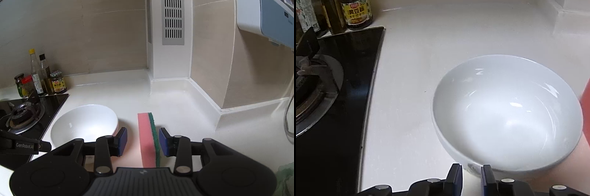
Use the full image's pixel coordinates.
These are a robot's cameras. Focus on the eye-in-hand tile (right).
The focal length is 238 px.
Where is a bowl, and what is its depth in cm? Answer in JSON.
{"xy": [506, 116], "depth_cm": 30.2}
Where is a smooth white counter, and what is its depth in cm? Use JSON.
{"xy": [472, 24], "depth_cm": 46.4}
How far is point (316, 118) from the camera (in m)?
0.285
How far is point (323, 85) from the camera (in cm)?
29.5
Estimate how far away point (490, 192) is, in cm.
10.0
